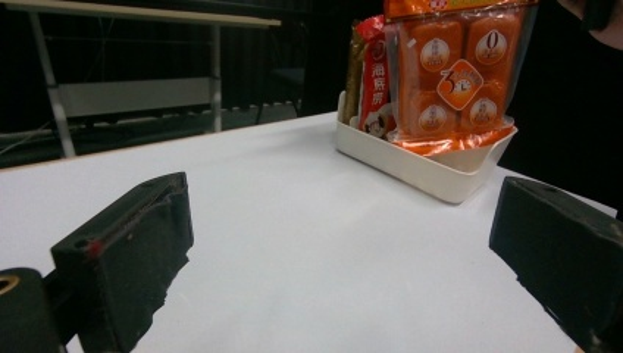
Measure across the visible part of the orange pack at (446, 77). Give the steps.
True size ≈ 15.7 cm
Opposite edges: (391, 77), (515, 77)
Apparent size = 515 - 391 = 124 px
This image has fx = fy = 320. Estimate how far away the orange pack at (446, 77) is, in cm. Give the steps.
Distance = focal length * true size / apparent size = 320 * 15.7 / 124 = 40.5 cm
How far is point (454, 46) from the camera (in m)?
0.39
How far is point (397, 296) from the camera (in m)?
0.27
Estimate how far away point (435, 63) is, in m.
0.40
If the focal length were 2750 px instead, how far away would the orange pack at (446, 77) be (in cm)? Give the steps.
Distance = focal length * true size / apparent size = 2750 * 15.7 / 124 = 348.2 cm
